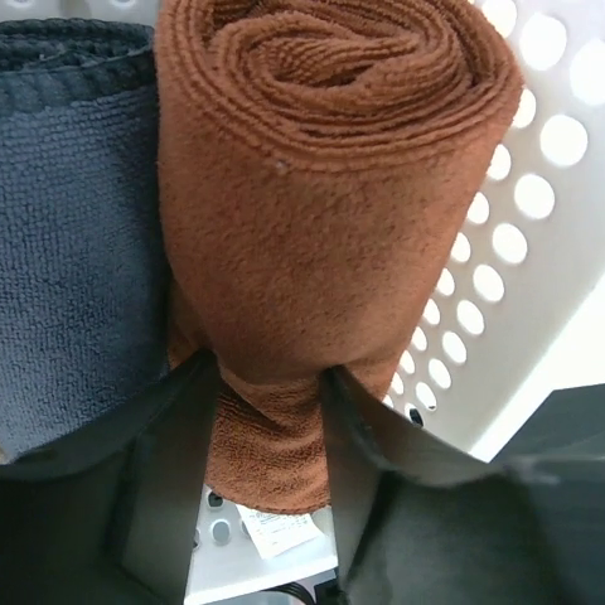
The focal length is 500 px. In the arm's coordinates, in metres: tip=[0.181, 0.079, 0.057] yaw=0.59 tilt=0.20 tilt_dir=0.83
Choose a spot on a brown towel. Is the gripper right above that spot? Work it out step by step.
Brown towel: at (332, 129)
Going straight down, the gripper lands at: (266, 365)
Error right in the picture: about 0.011 m
Error up in the picture: about 0.082 m
Picture right, in the arm's axes = (cos(yaw), sin(yaw)) = (cos(0.59), sin(0.59)) = (0.831, 0.556)
Picture up, in the arm's axes = (-sin(yaw), cos(yaw)) = (-0.556, 0.831)
Move = error right * picture right + error up * picture up = 0.011 * (0.831, 0.556) + 0.082 * (-0.556, 0.831) = (-0.036, 0.074) m
Goal = tip + move = (0.181, 0.079) + (-0.036, 0.074) = (0.145, 0.153) m
Length of the move = sqrt((-0.036)^2 + 0.074^2) = 0.082 m
Lined up (within 0.02 m)? 0.082 >= 0.02, so no
